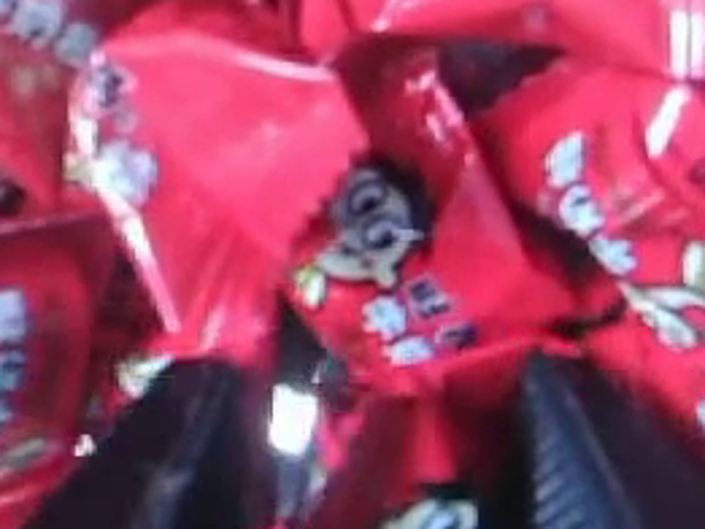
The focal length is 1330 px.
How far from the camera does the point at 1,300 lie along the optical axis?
115mm

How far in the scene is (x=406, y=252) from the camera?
11.6cm

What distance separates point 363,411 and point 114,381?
27 millimetres

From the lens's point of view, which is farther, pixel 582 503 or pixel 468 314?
pixel 468 314

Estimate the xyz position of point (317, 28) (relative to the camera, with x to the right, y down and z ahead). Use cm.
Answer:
(-0.3, -1.9, 10.7)

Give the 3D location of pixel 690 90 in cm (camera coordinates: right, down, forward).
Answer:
(2.7, -1.4, 10.6)

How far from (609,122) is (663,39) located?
0.036ft

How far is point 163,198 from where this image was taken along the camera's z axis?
0.107m

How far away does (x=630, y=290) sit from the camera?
11.4 cm

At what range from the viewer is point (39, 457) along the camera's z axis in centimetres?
12.6

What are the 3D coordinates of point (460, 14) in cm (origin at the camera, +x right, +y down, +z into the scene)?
(0.9, -2.0, 10.5)

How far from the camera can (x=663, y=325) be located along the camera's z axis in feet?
0.375

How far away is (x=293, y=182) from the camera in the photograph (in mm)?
105

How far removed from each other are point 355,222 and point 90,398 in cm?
3.1

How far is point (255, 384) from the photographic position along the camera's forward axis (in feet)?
0.370

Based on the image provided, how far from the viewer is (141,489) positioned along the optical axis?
94 millimetres

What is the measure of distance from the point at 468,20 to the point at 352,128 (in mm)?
13

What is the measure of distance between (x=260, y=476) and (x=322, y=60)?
3.6 cm
